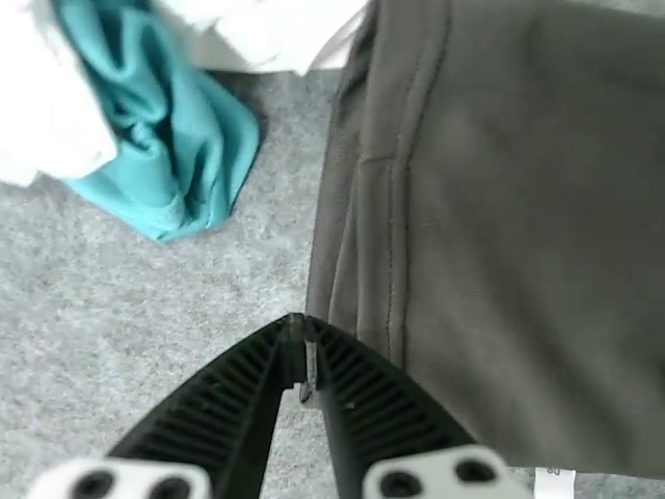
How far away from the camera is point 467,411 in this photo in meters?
0.18

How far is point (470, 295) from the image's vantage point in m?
0.17

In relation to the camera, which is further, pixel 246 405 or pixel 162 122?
pixel 162 122

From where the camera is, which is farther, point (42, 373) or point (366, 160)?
point (42, 373)

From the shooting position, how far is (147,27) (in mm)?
113

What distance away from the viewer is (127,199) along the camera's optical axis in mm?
142

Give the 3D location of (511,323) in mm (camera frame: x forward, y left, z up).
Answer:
(173, -69, -28)

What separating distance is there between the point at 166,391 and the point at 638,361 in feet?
0.59

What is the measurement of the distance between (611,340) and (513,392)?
0.130 ft

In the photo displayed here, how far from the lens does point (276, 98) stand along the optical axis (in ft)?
0.50

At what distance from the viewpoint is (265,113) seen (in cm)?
15.3

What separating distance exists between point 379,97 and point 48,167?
0.318 ft

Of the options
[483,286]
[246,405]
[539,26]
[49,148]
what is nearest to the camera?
[246,405]

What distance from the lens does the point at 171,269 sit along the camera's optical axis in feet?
0.56

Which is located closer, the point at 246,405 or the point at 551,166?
the point at 246,405

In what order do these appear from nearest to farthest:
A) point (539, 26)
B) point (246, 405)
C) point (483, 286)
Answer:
1. point (246, 405)
2. point (539, 26)
3. point (483, 286)

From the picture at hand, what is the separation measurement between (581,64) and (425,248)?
2.89 inches

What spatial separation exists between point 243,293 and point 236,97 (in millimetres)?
68

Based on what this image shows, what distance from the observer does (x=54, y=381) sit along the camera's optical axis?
0.19m

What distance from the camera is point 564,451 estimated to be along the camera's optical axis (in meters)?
0.19

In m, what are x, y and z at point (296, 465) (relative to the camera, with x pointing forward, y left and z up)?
(0.195, 0.010, -0.090)

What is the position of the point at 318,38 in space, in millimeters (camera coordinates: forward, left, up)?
(129, 1, 56)

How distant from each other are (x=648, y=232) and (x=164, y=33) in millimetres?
162
